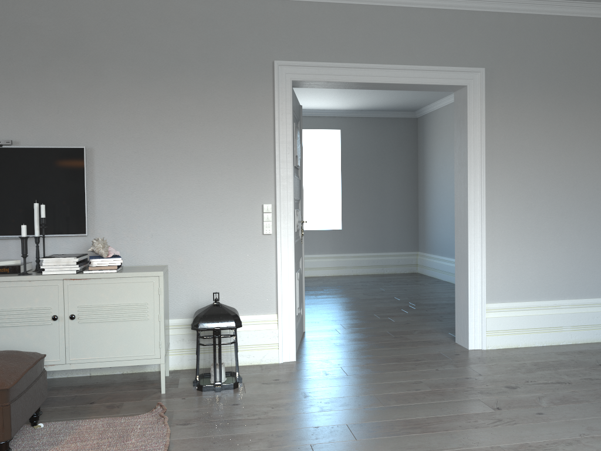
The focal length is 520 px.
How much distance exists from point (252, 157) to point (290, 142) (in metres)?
0.30

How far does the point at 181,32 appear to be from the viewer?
12.1 feet

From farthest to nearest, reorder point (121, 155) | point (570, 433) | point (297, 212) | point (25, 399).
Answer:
point (297, 212), point (121, 155), point (570, 433), point (25, 399)

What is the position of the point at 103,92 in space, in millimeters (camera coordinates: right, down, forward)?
(-1361, -895, 3597)

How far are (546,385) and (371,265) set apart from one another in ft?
18.2

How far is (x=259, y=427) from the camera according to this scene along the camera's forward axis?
2.70 m

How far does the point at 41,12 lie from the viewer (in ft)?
11.5

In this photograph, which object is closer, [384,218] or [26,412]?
[26,412]

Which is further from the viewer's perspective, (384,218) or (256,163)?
(384,218)

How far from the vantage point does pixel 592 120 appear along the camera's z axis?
4.26 meters

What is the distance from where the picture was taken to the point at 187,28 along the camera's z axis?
368 cm

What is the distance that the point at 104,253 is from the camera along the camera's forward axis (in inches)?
127

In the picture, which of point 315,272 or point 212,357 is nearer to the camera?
point 212,357

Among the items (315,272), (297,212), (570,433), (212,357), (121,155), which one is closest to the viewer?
(570,433)

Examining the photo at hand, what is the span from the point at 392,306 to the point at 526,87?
279 cm

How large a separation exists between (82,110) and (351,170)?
566cm

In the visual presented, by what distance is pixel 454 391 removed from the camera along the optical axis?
10.4 ft

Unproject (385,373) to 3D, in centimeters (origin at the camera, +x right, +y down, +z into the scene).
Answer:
(58, 103, 355)

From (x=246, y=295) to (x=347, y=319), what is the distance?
1756 mm

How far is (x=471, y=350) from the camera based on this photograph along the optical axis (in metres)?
4.08

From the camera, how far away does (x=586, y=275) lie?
4281 millimetres

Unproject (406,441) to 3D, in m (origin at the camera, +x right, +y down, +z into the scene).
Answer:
(0.51, 1.06, 2.51)

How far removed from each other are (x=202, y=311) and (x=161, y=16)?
2.07 m
